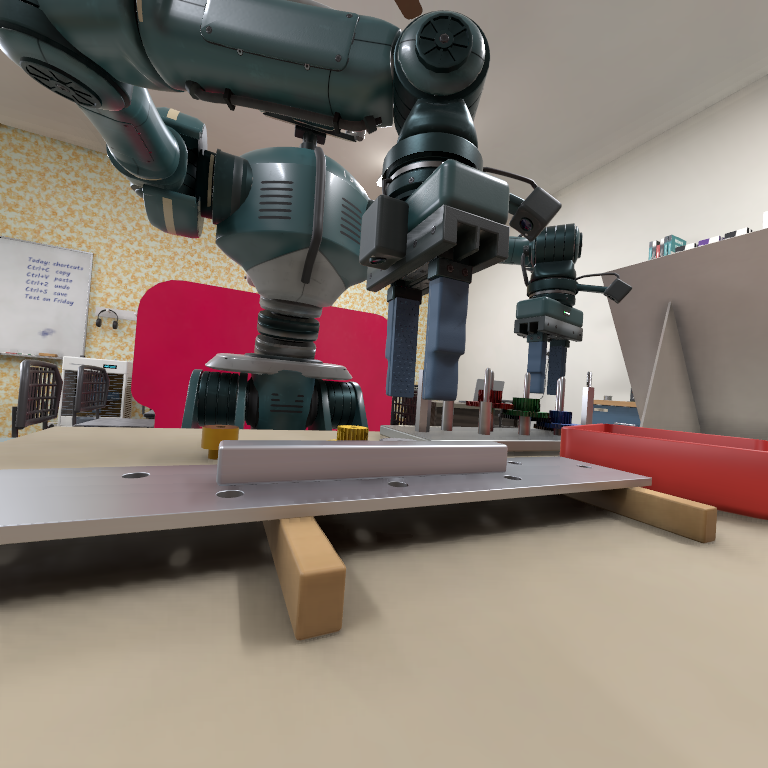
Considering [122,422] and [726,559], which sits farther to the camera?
[122,422]

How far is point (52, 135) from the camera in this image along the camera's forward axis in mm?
3143

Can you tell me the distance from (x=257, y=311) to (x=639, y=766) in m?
1.69

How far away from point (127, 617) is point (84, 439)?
0.795 feet

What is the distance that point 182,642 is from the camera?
67 millimetres

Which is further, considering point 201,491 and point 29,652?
point 201,491

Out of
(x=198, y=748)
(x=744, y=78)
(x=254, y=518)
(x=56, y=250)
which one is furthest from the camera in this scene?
(x=56, y=250)

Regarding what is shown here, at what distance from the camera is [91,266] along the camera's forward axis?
3.30 meters

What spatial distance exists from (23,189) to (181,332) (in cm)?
328.6

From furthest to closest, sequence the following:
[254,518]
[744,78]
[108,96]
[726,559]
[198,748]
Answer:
1. [744,78]
2. [108,96]
3. [726,559]
4. [254,518]
5. [198,748]

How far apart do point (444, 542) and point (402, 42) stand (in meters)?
0.29

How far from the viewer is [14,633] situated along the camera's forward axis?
0.218ft

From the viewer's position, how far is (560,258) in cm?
49.7

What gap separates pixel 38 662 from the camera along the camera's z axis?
0.198 ft

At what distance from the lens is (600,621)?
0.08m

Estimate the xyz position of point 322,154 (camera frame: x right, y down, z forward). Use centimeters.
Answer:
(-10.2, -37.9, 57.1)

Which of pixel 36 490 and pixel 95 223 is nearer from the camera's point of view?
pixel 36 490

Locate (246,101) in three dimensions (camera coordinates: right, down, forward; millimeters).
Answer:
(-103, -211, 259)

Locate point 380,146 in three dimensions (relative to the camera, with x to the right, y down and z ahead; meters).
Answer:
(-0.030, -2.045, 2.976)

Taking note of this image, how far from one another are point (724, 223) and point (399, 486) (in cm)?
323.0

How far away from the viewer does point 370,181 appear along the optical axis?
11.447 ft

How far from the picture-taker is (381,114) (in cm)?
25.2

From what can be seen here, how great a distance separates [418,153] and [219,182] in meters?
0.47
